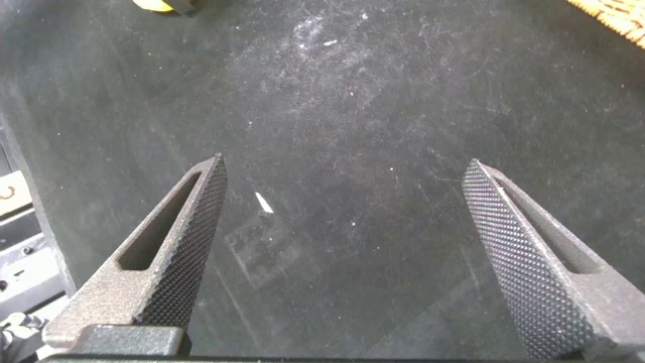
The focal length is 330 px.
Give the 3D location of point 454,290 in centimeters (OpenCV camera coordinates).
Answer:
(8.8, 6.9, 21.4)

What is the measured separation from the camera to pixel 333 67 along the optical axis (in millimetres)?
278

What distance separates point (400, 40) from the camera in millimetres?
267

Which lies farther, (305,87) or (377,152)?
(305,87)

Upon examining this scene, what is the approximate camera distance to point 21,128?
365 millimetres

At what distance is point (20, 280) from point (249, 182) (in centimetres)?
29.7

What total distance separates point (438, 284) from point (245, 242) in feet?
0.483

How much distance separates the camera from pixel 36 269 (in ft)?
1.148

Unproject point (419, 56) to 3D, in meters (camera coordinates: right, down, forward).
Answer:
(0.079, -0.101, 0.259)

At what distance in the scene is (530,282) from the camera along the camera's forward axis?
3.45 inches

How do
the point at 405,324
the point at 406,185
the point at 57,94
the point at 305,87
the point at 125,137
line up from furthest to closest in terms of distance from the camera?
the point at 57,94 > the point at 125,137 > the point at 305,87 > the point at 406,185 > the point at 405,324

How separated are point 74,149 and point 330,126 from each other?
0.273 metres

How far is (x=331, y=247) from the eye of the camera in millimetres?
243

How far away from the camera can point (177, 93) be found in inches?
12.44

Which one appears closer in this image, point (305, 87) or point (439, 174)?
point (439, 174)

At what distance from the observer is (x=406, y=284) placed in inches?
8.76

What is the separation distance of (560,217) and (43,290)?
1.530 ft

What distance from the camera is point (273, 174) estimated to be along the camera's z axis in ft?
0.884

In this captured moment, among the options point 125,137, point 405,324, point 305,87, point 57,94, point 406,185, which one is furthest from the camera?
point 57,94

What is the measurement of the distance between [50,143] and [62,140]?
0.017m

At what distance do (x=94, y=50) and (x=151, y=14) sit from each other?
7.9cm

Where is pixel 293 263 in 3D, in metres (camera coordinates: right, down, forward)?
(-0.020, 0.059, 0.247)

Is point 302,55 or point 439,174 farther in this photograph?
point 302,55
